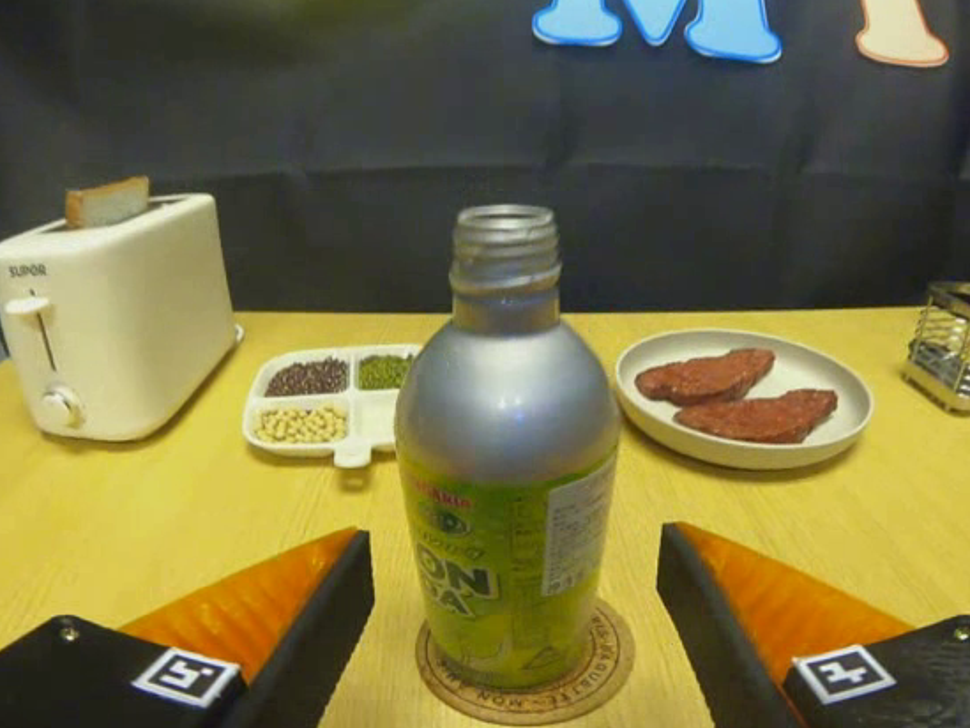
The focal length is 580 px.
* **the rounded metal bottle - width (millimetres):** 53
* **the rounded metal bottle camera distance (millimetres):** 125
